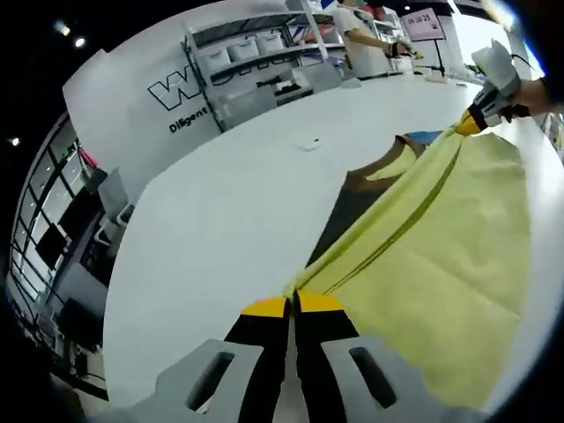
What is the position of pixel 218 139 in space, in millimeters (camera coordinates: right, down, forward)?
(-272, -288, 683)

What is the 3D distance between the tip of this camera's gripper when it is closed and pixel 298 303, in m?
0.029

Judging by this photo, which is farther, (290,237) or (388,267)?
(290,237)

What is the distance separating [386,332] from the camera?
0.263ft

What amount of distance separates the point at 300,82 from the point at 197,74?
132.8cm

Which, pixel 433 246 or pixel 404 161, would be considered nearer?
pixel 433 246

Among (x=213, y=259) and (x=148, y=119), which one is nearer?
(x=213, y=259)

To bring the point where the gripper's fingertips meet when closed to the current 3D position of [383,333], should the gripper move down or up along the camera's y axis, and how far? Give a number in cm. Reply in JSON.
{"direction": "down", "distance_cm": 2.1}

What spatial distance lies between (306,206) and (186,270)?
153 millimetres

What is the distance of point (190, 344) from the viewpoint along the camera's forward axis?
11.3 centimetres

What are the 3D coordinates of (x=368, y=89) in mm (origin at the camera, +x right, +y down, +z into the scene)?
(376, -556, 662)

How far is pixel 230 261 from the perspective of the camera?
17.4 cm

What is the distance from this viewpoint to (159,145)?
183.1cm

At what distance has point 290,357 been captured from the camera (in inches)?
3.55

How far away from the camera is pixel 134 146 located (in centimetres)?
161.5

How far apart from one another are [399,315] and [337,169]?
0.189 meters

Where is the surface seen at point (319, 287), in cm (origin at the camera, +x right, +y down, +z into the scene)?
(2.3, 5.3, 11.9)

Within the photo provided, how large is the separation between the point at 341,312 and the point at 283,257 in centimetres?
8.3

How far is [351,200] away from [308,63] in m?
3.179

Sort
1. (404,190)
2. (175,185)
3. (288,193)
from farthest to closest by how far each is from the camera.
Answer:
(175,185)
(288,193)
(404,190)

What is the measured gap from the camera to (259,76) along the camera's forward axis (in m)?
2.109

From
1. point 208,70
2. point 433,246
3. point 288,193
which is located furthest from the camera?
point 208,70

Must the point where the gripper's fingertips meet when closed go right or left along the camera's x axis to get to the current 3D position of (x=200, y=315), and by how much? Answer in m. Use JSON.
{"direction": "left", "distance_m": 0.074}

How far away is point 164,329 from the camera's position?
0.423ft

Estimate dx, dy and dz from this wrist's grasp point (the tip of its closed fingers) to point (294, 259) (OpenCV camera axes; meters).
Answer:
(0.009, -0.010, 0.028)

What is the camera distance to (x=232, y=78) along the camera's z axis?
6.403 feet

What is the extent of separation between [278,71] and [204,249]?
2896 mm
